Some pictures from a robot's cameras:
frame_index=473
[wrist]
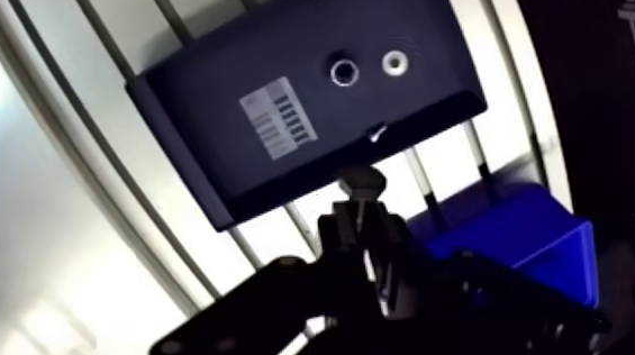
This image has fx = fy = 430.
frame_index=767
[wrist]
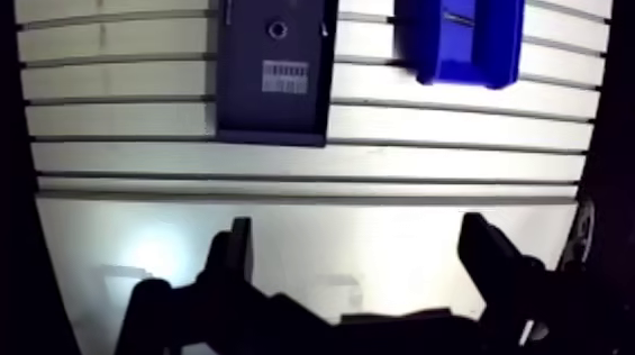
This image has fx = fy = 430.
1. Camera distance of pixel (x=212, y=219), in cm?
Around 53.3 cm.
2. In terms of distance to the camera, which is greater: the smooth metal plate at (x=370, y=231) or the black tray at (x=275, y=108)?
The smooth metal plate.
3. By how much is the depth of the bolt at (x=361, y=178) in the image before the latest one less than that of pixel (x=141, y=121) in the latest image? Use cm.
31.3 cm.
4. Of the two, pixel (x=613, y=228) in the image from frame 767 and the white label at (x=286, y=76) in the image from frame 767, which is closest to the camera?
The white label at (x=286, y=76) in the image from frame 767.
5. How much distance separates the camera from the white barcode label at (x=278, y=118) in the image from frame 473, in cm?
Around 29.4 cm.
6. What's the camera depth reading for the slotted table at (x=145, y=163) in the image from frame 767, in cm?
Around 50.5 cm.
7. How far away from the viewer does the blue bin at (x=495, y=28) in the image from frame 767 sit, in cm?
Around 44.8 cm.
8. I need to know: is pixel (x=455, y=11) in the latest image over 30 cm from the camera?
Yes.
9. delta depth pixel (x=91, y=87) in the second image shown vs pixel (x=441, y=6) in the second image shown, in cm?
Around 6.4 cm.
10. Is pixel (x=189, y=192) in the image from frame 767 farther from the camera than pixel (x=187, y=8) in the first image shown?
Yes.
